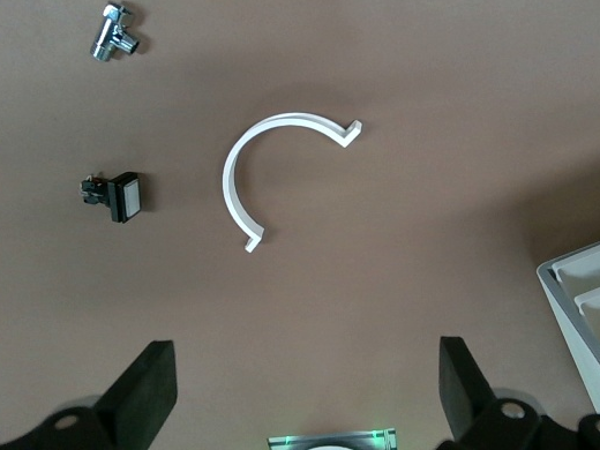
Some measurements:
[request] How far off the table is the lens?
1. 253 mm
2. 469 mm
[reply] 2
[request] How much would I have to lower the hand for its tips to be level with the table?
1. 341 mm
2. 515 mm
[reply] 1
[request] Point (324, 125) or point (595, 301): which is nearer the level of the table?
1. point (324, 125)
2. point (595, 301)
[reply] 1
